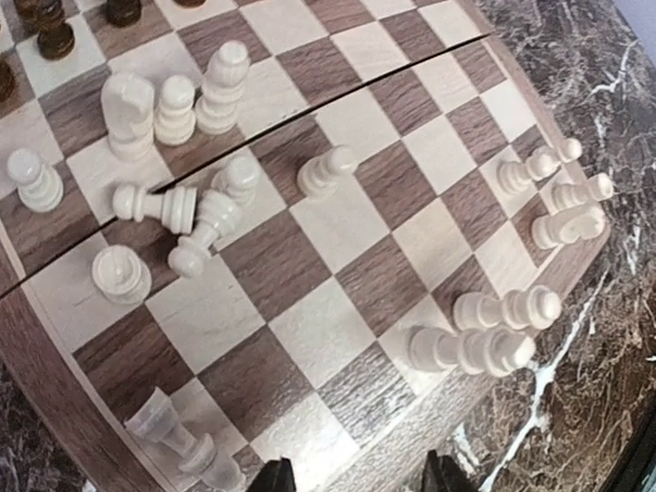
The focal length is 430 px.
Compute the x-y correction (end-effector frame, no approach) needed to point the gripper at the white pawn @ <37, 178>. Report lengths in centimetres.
Left: 9.4 cm, up: 6.4 cm.
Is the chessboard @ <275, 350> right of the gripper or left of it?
Left.
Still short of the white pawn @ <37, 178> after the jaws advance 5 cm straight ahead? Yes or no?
No.
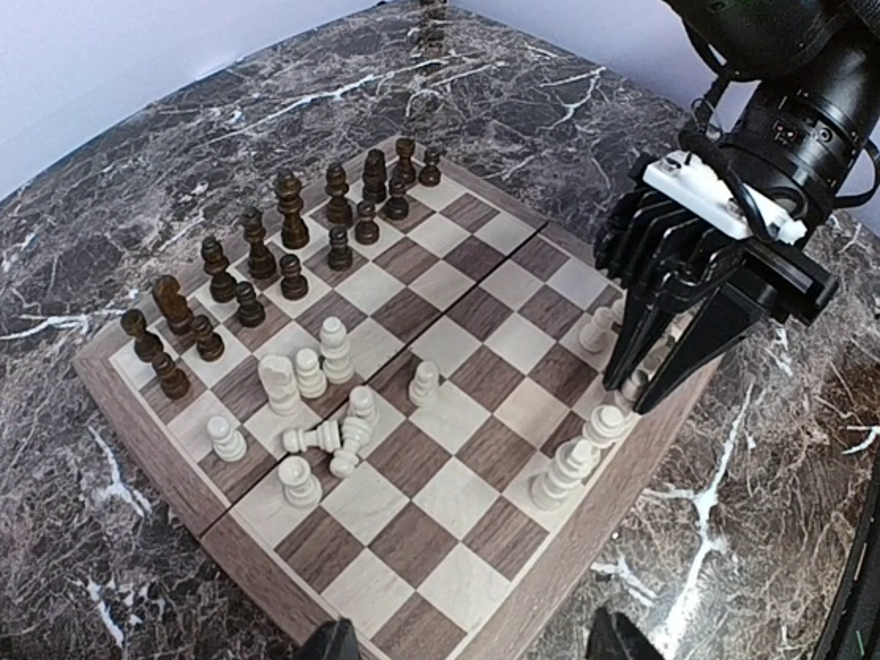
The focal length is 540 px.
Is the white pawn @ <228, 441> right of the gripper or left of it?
Left.
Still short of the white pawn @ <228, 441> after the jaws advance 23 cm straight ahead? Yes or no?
No.
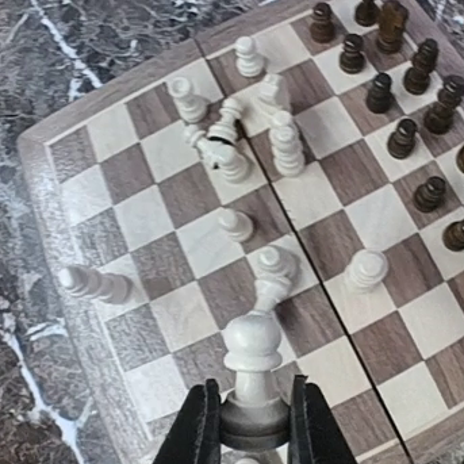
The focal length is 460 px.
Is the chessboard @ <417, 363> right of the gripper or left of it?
Right.
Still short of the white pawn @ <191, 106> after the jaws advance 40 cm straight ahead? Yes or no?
No.
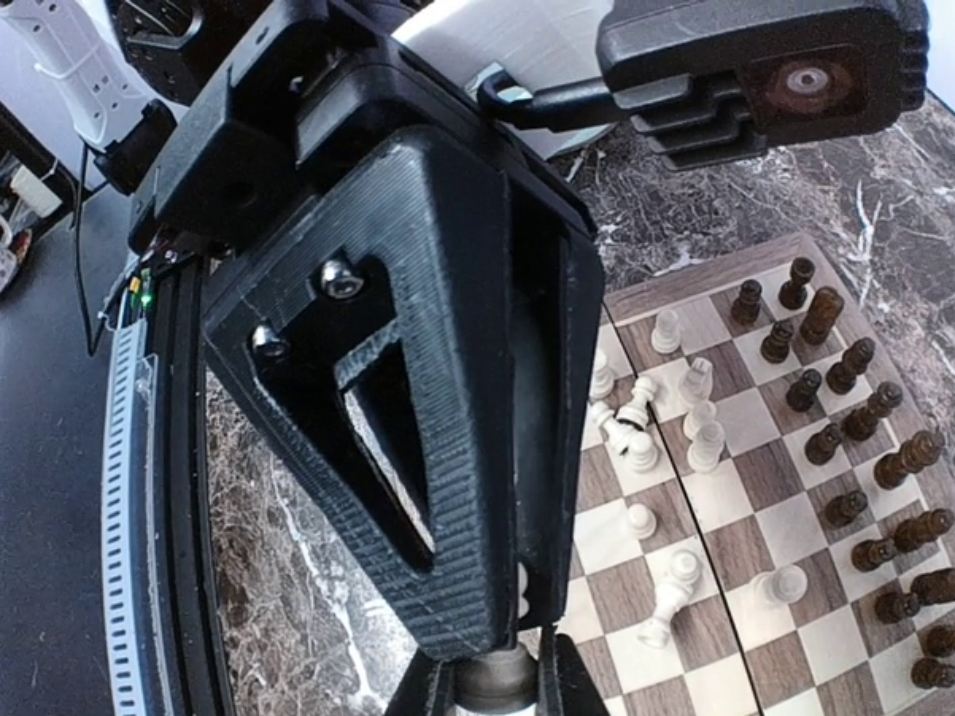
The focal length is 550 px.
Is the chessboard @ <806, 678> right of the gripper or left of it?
Right.
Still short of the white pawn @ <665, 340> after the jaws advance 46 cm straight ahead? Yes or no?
No.
